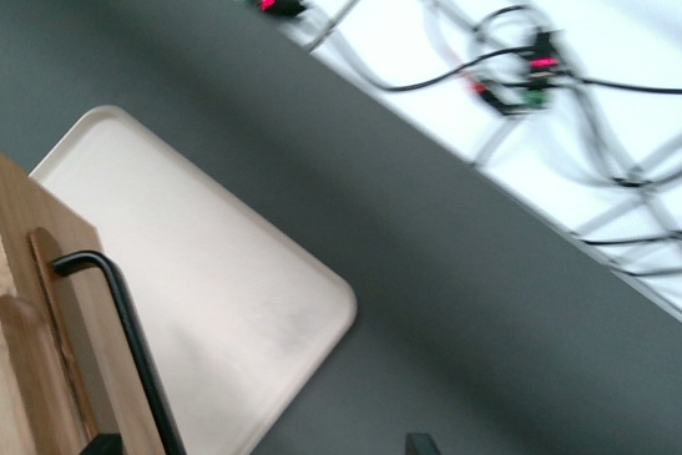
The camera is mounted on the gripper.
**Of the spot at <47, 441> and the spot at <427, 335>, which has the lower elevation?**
the spot at <427, 335>

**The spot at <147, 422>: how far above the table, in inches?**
approx. 11.7 inches

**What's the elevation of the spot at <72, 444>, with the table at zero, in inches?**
approx. 13.3 inches

